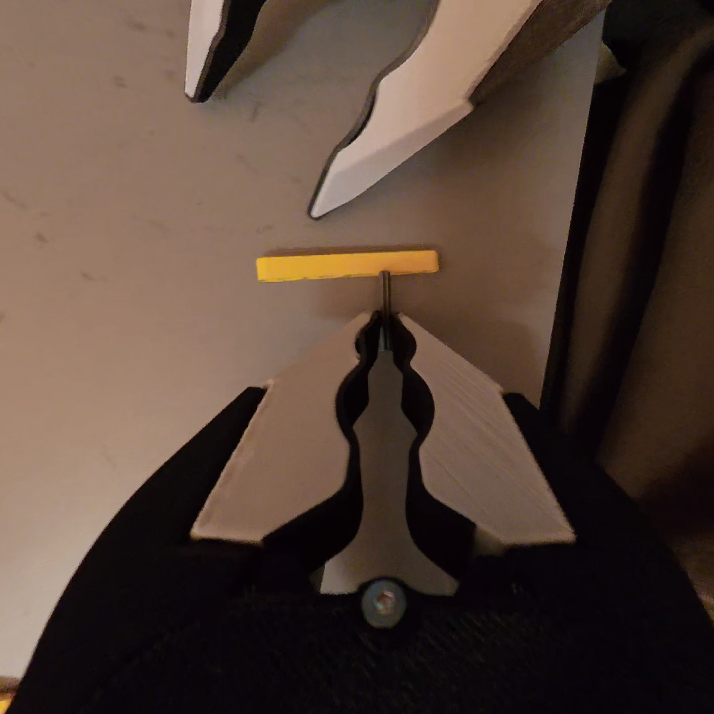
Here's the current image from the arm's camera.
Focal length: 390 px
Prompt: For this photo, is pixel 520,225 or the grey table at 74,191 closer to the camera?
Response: Between pixel 520,225 and the grey table at 74,191, the one closer to the camera is the grey table at 74,191.

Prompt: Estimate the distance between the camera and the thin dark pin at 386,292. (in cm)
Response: The z-distance from the camera to the thin dark pin at 386,292 is 15.7 cm.

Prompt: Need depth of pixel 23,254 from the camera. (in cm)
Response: In camera coordinates, pixel 23,254 has a depth of 14.2 cm.

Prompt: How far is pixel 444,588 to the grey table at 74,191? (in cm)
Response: The distance from pixel 444,588 to the grey table at 74,191 is 20.9 cm.

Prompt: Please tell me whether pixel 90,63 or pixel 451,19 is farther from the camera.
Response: Of pixel 90,63 and pixel 451,19, the more remote from the camera is pixel 90,63.

